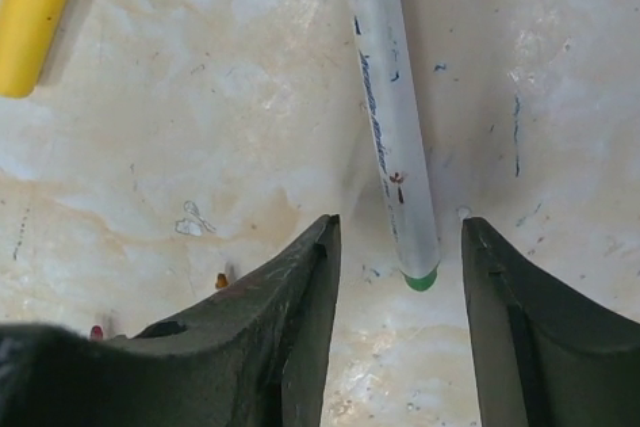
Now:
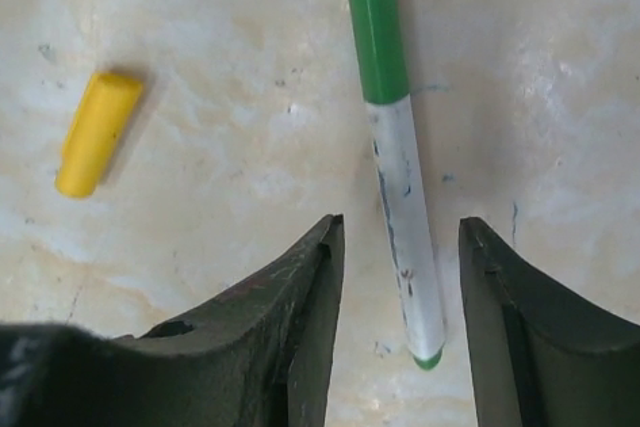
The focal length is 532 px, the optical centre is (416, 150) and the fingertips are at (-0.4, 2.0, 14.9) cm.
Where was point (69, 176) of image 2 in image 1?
[0, 72]
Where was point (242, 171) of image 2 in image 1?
[204, 65]
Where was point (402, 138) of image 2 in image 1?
[388, 12]
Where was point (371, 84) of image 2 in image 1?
out of view
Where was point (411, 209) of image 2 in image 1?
[399, 99]
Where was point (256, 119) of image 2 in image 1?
[217, 0]
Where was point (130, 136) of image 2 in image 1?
[71, 24]
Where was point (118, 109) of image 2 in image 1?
out of view
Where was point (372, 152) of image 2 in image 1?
[353, 34]
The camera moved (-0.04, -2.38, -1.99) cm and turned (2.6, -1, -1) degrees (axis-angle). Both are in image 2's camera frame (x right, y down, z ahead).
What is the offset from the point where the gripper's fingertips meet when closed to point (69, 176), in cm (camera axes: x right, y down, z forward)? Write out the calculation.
Same point in image 1: (0, 72)
Lens distortion: small
With the camera's turn undone = (0, 72) rotated by (-2.6, 1, 1) degrees = (18, 90)
Shift in y = 90 - 176 = -86 px
Pixels from centre = 90 - 150 = -60 px
Depth = (focal length * move down - pixels from centre * move ahead) / shift = (532 * (-2.38) - (-60) * (-1.99)) / (-86) = (-1266.16 - 119.4) / (-86) = -1385.56 / (-86) = 16.1 cm
Right of the camera = (x - centre x) * depth / focal length = (69 - 416) * 16.1 / 532 = -10.5 cm
Down from the camera = (y - centre y) * depth / focal length = (176 - 150) * 16.1 / 532 = 0.8 cm
Offset = (right, down, depth) - fingertips = (-10.5, 0.8, 16.1) - (-0.4, 2.0, 14.9) = (-10.1, -1.2, 1.2) cm
If I closed now, would that point be between the fingertips? no
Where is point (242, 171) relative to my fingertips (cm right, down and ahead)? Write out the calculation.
Same point in image 1: (204, 65)
Lens distortion: small
With the camera's turn undone = (204, 65) rotated by (-2.6, 1, 1) degrees = (217, 87)
Shift in y = 87 - 171 = -84 px
Pixels from centre = 87 - 150 = -63 px
Depth = (focal length * move down - pixels from centre * move ahead) / shift = (532 * (-2.38) - (-63) * (-1.99)) / (-84) = (-1266.16 - 125.37) / (-84) = -1391.53 / (-84) = 16.6 cm
Right of the camera = (x - centre x) * depth / focal length = (242 - 416) * 16.6 / 532 = -5.4 cm
Down from the camera = (y - centre y) * depth / focal length = (171 - 150) * 16.6 / 532 = 0.7 cm
Offset = (right, down, depth) - fingertips = (-5.4, 0.7, 16.6) - (-0.4, 2.0, 14.9) = (-5.0, -1.3, 1.7) cm
If I closed now, would that point be between the fingertips? no
